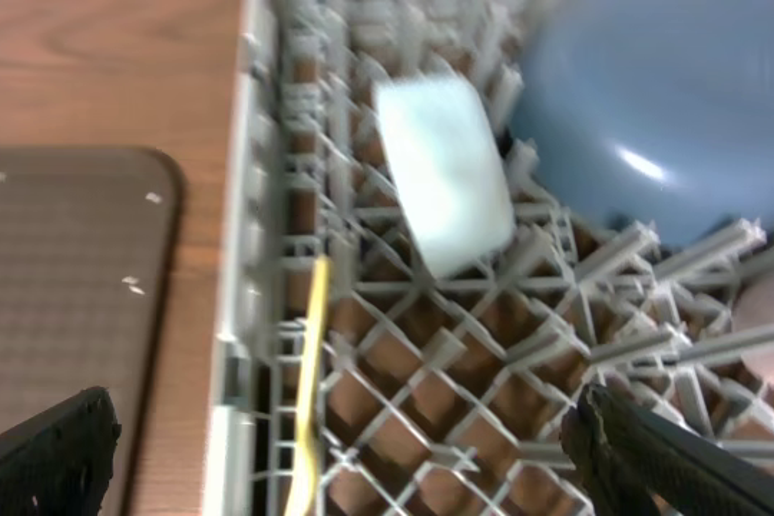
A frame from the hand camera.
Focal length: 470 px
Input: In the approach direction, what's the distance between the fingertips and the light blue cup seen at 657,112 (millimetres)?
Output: The light blue cup seen at 657,112: 191mm.
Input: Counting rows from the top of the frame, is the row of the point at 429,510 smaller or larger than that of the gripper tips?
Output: The row number is larger for the point at 429,510.
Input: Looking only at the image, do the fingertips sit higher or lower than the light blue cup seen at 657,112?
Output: The fingertips are lower in the image.
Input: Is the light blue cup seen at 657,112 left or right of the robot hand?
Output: Right, as far as I can tell.
